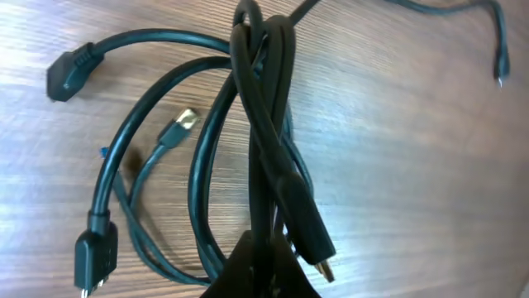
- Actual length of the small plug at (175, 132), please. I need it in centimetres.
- 3.2 centimetres
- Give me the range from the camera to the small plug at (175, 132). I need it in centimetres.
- 19.5 centimetres
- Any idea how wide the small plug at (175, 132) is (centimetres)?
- 1.6 centimetres
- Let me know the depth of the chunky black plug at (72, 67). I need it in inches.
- 5.8 inches
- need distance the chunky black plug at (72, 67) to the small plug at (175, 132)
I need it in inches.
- 2.8 inches
